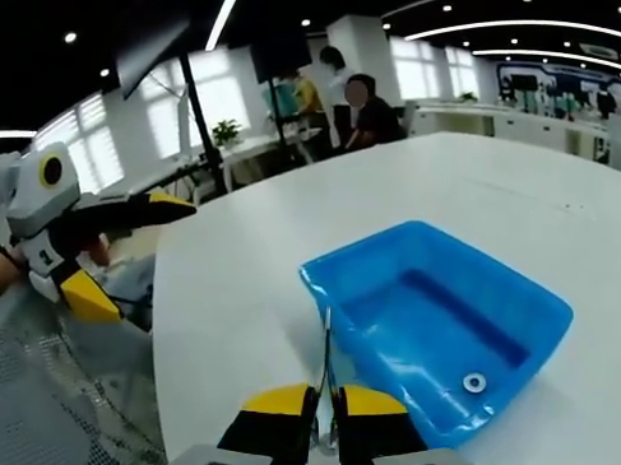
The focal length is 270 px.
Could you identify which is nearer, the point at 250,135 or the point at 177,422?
the point at 177,422

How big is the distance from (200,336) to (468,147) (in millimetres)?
867

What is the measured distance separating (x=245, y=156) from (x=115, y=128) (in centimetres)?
297.4

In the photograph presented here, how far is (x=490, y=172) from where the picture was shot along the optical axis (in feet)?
1.568

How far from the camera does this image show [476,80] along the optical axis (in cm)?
485.7

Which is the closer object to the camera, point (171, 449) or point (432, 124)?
point (171, 449)

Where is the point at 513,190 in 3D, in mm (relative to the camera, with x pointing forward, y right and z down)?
(380, 361, -85)

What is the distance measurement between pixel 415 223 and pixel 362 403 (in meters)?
0.184

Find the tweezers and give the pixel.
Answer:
(327,350)

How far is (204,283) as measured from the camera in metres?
0.323

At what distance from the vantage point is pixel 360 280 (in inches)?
9.05

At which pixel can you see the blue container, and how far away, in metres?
[422, 298], 0.214 metres

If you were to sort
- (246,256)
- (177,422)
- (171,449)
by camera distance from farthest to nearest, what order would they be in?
(246,256)
(177,422)
(171,449)

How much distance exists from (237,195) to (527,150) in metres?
0.883

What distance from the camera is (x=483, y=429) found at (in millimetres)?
101

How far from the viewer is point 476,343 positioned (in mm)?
157

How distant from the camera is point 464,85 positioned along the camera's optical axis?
189.79 inches

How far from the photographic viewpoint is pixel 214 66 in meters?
3.522

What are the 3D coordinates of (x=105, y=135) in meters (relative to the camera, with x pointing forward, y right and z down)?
(3.074, -3.172, -1.573)
